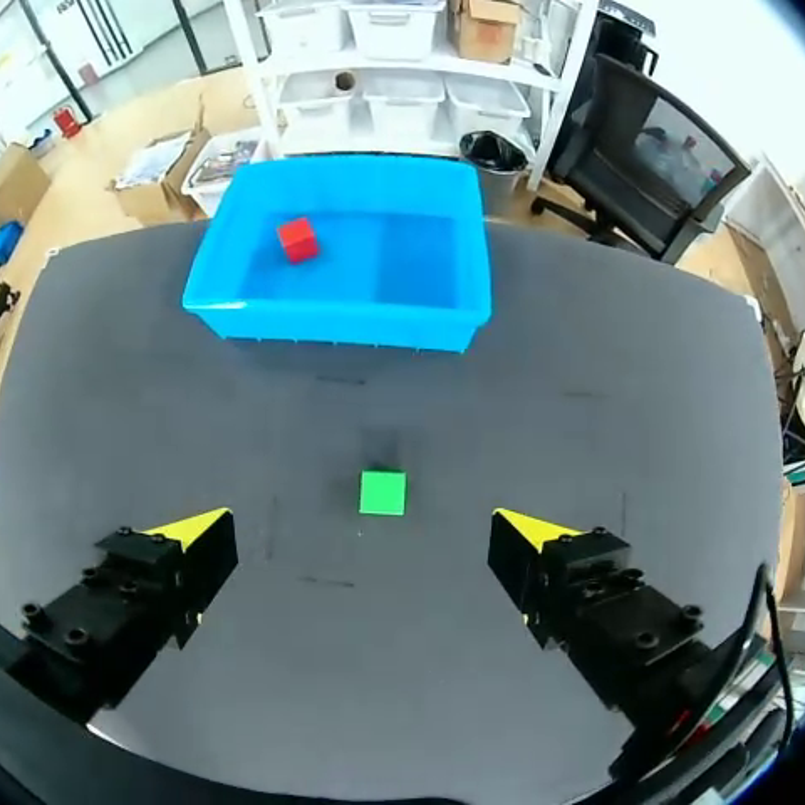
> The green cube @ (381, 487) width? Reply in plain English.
Looks like 1.1 inches.
